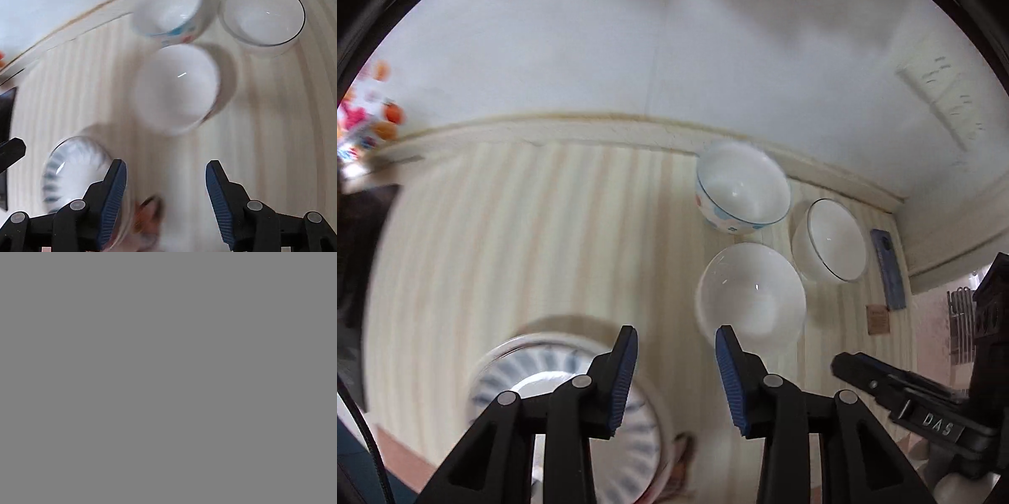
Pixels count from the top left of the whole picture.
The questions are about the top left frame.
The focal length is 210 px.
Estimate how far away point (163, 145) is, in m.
0.30
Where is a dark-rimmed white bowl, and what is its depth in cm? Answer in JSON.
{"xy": [262, 17], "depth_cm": 28.2}
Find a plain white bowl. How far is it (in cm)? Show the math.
Location: (176, 88)
Opposite edges: (163, 134), (188, 44)
Span in the image = sqrt((188 - 163)^2 + (134 - 44)^2) = 93 px
Physical span: about 13.1 cm
Distance = focal length * physical span / span in the image = 210 * 13.1 / 93 = 29.6 cm
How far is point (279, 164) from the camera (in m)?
0.23
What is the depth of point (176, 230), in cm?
25.8
